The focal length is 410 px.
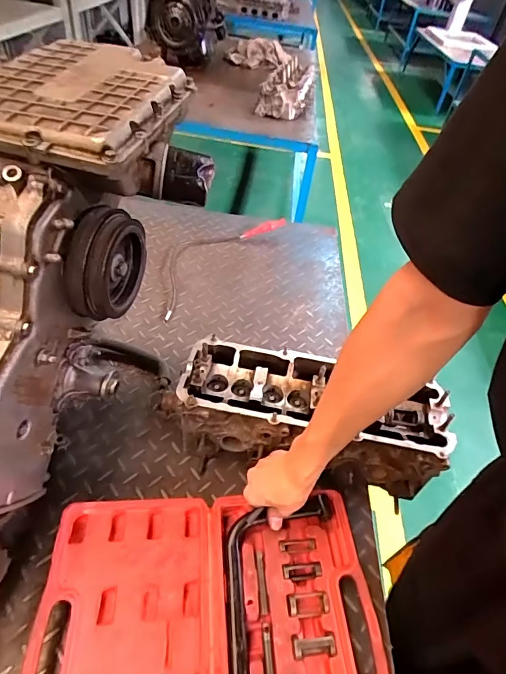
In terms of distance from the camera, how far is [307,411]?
2.034ft

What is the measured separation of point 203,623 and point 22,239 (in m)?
0.48

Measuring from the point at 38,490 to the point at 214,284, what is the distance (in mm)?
582

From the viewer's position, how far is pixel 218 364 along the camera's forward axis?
656 mm

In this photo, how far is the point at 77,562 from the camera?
0.53 m

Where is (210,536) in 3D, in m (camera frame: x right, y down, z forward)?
(-0.058, 0.272, 0.565)

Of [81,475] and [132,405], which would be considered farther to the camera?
[132,405]

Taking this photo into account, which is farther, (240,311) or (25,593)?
(240,311)

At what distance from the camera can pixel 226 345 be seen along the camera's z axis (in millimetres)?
665

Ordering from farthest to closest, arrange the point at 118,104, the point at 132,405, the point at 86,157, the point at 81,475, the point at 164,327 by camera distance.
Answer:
the point at 164,327
the point at 132,405
the point at 81,475
the point at 118,104
the point at 86,157

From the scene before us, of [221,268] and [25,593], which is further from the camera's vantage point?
[221,268]

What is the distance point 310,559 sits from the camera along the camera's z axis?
0.56m

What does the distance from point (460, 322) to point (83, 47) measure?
2.078ft

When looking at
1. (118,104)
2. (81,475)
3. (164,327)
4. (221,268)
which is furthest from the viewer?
(221,268)

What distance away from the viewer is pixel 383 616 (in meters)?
0.54

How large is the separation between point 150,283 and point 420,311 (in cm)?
73.4

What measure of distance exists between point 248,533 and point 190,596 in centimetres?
10.5

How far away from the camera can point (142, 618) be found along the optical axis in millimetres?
501

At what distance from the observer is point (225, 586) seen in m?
0.53

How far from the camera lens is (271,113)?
1943 mm

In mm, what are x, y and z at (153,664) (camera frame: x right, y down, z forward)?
(-112, 371, 474)

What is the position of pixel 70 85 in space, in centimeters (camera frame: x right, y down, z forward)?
(-21.9, -30.3, 50.0)

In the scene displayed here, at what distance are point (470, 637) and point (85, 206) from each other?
65.6 centimetres
